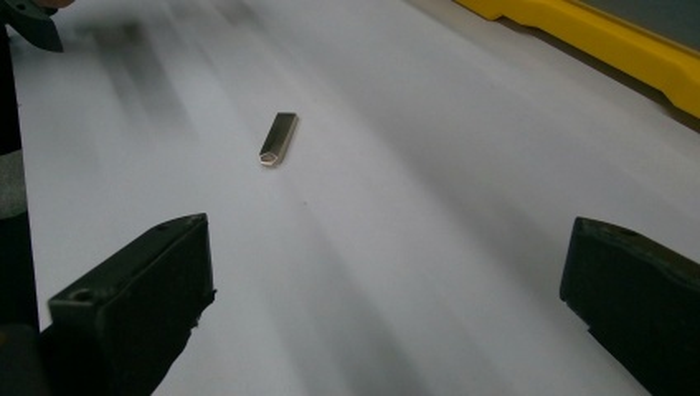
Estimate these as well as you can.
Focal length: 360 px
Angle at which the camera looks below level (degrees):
55 deg
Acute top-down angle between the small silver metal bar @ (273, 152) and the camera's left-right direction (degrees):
76 deg
